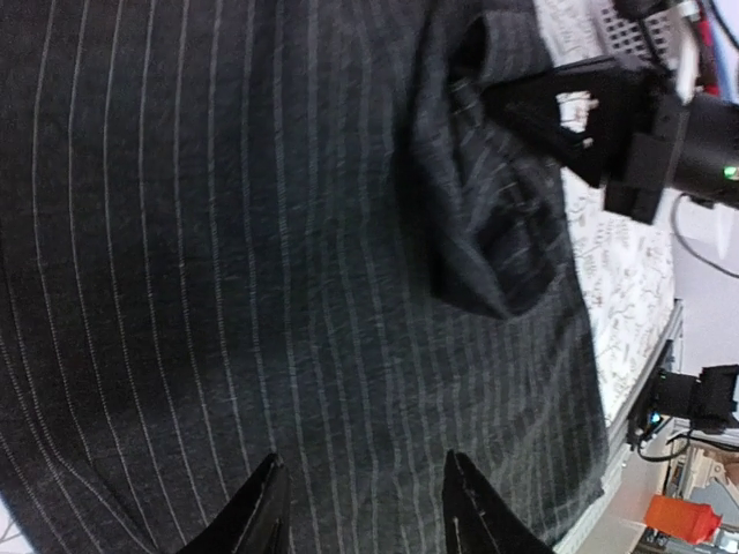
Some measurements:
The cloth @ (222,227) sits 8.9cm from the gripper's fingertips.
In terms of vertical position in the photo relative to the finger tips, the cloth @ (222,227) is further up.
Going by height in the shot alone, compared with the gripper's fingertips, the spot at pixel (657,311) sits higher.
